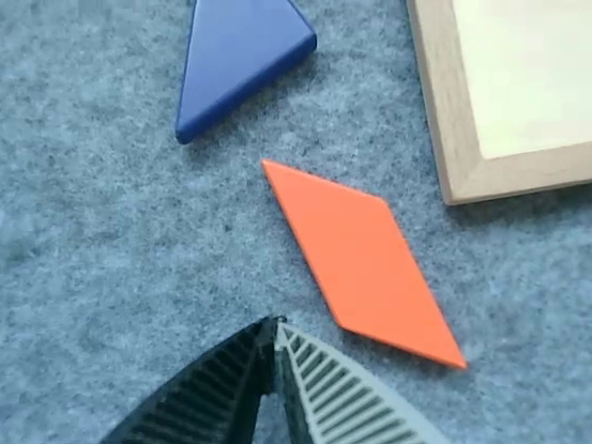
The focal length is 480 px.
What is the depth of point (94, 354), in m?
0.13
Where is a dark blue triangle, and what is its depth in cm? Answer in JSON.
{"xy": [240, 52], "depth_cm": 12.7}
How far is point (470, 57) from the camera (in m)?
0.13
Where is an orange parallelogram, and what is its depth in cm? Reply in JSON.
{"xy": [363, 263], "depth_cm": 12.3}
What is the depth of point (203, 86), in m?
0.13
